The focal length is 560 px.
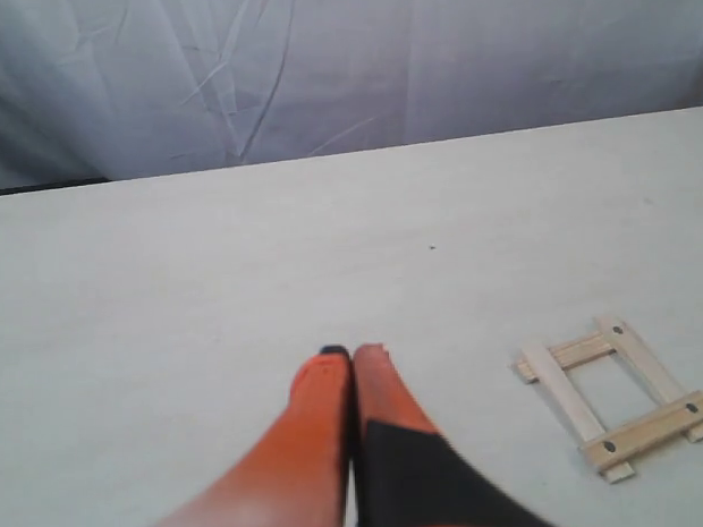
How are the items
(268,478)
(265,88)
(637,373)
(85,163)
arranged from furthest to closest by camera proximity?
(85,163)
(265,88)
(637,373)
(268,478)

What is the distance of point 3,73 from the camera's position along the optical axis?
0.688 m

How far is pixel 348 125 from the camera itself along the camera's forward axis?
2.615 feet

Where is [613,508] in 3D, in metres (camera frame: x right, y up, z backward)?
(0.161, -0.150, -0.356)

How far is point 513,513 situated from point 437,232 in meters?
0.502

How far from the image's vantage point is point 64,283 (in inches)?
19.32

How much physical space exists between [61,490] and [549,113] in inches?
31.64

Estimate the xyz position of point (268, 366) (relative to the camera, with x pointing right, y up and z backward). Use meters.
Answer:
(-0.064, -0.078, -0.430)

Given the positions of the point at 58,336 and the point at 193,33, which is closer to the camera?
the point at 58,336

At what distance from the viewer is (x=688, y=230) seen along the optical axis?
0.572 metres

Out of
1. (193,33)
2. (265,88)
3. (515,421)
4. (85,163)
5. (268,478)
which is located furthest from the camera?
(85,163)

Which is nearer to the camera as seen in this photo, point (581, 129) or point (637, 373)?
point (637, 373)

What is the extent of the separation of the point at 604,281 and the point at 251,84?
19.14 inches

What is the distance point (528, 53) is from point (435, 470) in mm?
817

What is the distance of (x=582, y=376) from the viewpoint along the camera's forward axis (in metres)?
0.429

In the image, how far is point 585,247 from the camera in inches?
21.55

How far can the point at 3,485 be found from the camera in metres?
0.357

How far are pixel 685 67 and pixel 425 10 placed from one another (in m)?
0.453

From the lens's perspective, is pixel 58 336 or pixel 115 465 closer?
pixel 115 465

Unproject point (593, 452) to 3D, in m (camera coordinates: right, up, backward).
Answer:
(0.155, -0.121, -0.370)

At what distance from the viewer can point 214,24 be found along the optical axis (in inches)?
25.93

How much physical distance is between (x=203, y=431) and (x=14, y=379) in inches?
5.97

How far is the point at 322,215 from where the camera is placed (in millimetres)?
576
